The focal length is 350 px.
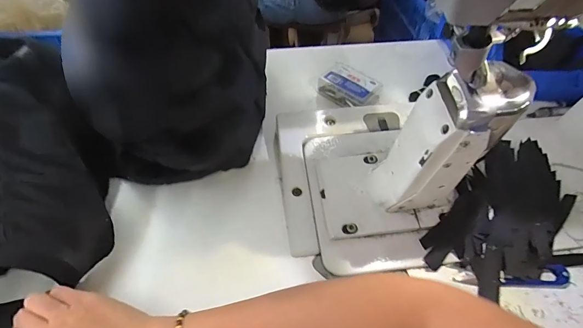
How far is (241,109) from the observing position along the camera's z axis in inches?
15.44

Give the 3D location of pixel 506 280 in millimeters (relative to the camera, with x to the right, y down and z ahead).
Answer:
(221, 119, 357)

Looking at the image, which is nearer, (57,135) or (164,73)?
(164,73)

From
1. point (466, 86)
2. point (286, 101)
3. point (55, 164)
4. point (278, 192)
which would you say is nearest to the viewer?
point (466, 86)

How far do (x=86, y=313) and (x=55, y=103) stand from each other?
0.257 meters

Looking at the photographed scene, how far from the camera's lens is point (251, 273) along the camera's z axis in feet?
1.193

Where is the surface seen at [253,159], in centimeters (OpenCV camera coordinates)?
(-5.1, -0.5, 46.4)

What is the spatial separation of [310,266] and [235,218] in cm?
10.5

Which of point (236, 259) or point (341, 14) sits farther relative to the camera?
point (341, 14)

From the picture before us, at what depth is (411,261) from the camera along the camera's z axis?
37.4 cm

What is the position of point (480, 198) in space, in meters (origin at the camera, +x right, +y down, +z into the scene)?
(0.213, 0.039, 0.392)

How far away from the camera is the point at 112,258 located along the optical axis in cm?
37.5

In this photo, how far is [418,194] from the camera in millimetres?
360

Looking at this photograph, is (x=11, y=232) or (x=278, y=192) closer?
(x=11, y=232)

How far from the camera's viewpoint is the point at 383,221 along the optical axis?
388 millimetres

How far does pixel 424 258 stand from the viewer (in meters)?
0.371

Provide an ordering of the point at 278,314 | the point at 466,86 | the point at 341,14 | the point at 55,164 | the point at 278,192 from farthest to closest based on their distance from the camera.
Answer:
the point at 341,14
the point at 278,192
the point at 55,164
the point at 278,314
the point at 466,86

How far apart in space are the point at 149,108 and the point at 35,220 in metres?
0.150

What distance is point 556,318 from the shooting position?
0.340 metres

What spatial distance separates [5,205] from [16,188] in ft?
0.056

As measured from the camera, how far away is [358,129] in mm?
470

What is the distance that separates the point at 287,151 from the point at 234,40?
15.4cm

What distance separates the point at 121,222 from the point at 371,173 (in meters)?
0.298
